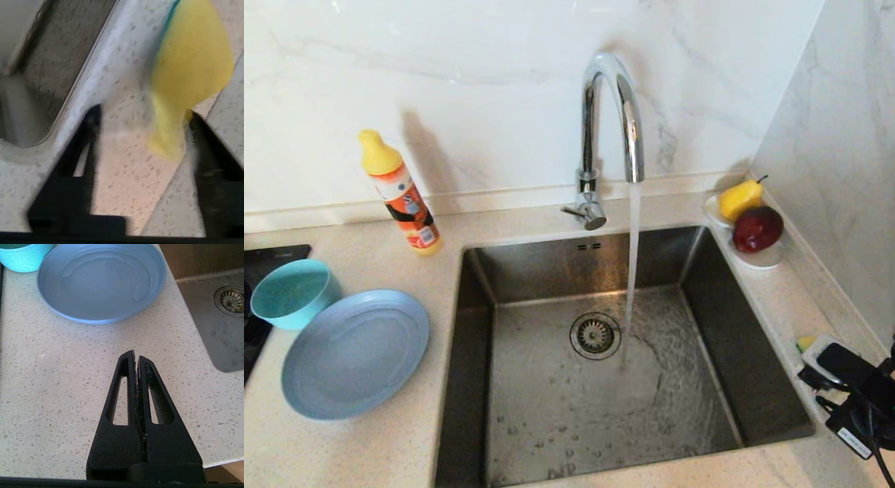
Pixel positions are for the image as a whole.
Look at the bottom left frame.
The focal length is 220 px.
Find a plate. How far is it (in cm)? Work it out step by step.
Pixel: (102, 281)
Edges: (36, 284), (164, 284)
Apparent span = 164 − 36 = 128 px
Physical span ≈ 20.2 cm
Distance = focal length × physical span ÷ apparent span = 220 × 20.2 ÷ 128 = 34.7 cm
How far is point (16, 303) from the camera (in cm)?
36.7
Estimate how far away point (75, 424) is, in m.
0.265
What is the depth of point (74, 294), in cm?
36.8
